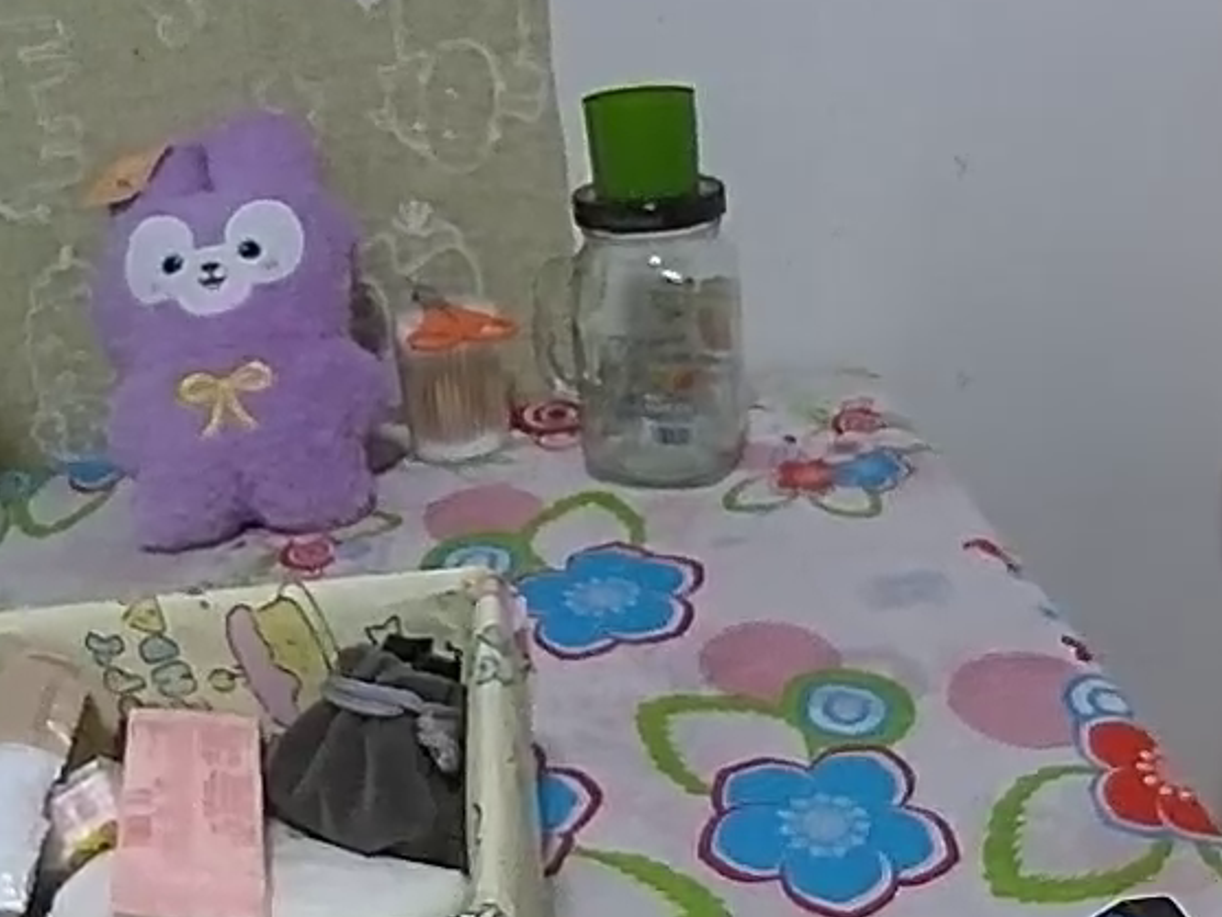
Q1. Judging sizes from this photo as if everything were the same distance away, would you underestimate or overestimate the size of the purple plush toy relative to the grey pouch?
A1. Underestimate.

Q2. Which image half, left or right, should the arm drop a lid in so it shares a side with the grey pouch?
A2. Left.

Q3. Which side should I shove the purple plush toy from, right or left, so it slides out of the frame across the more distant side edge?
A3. Left.

